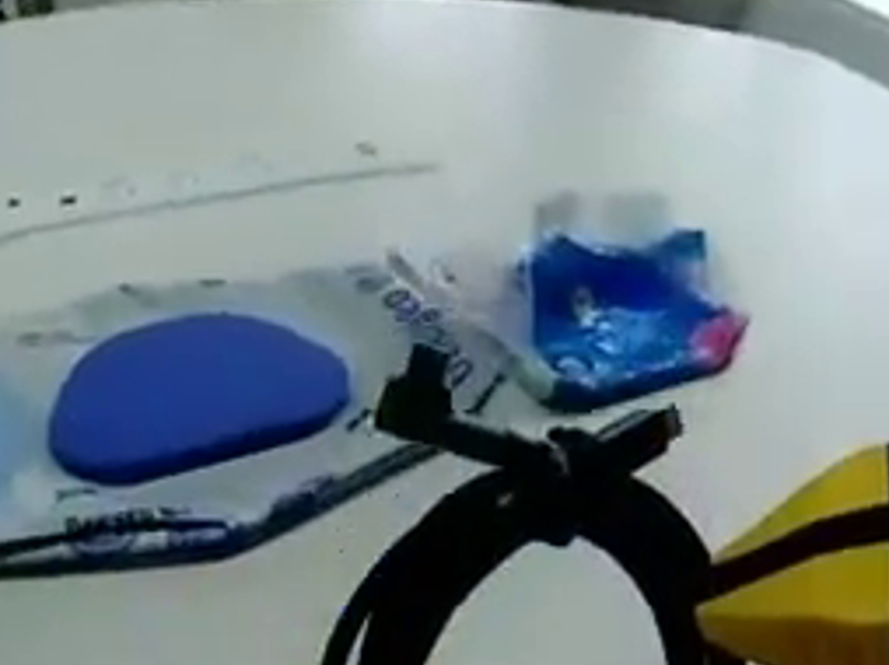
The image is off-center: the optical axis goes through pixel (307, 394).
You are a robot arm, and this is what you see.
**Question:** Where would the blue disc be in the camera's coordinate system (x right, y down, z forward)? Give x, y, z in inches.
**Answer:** (-2.2, -0.2, 10.3)

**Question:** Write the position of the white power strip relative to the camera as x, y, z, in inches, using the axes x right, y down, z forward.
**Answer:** (-2.2, -5.5, 17.0)

